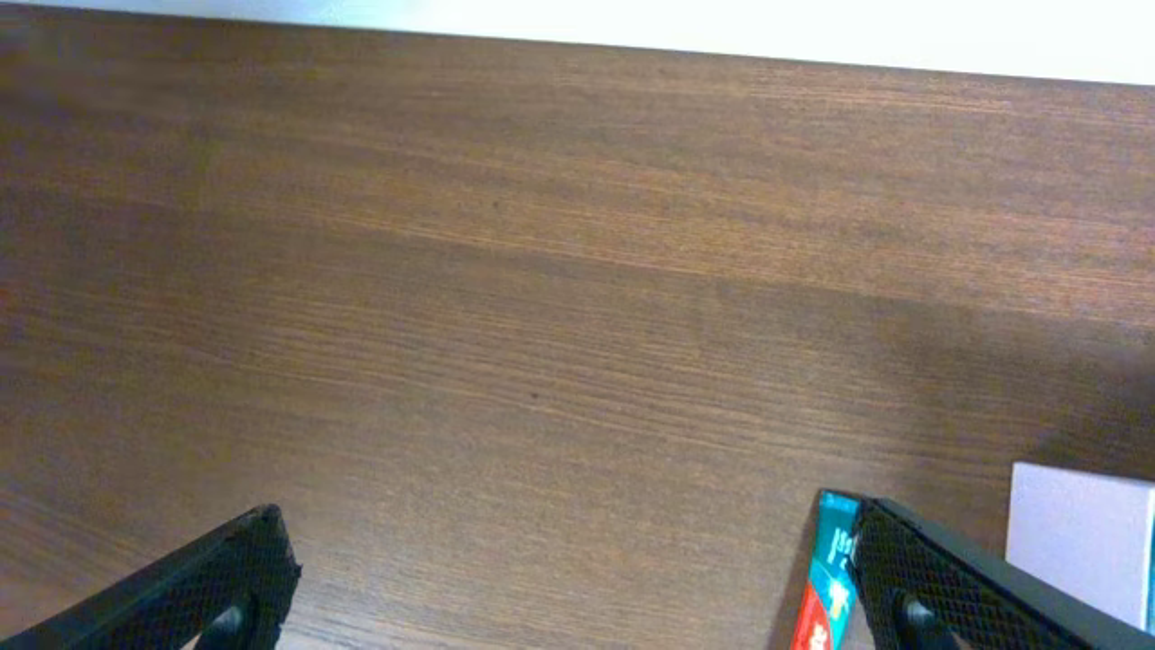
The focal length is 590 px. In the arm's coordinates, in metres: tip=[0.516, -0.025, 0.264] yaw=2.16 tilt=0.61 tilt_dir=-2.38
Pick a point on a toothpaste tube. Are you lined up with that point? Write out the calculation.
Toothpaste tube: at (827, 598)
Where the gripper would land, going straight down: (628, 444)
Offset right in the image: about 0.111 m
Offset up in the image: about -0.081 m
Image right, in the arm's axes = (cos(yaw), sin(yaw)) = (cos(2.16), sin(2.16)) = (-0.556, 0.831)
Image up, in the arm's axes = (-sin(yaw), cos(yaw)) = (-0.831, -0.556)
Move = offset right * image right + offset up * image up = 0.111 * (-0.556, 0.831) + (-0.081) * (-0.831, -0.556) = (0.006, 0.137) m
Goal = tip + move = (0.516, -0.025) + (0.006, 0.137) = (0.522, 0.112) m
Distance to move = sqrt(0.006^2 + 0.137^2) = 0.137 m
Lined up (within 0.02 m)? 0.137 >= 0.02, so no
